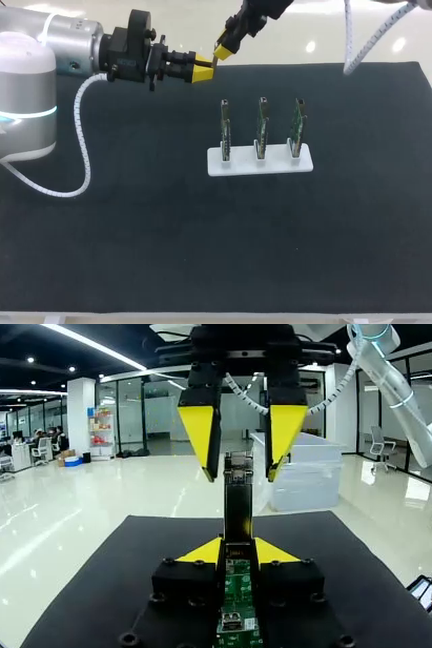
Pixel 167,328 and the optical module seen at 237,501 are 3.60 m apart.
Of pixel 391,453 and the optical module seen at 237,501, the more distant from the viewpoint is pixel 391,453.
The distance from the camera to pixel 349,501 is 2.46 m.
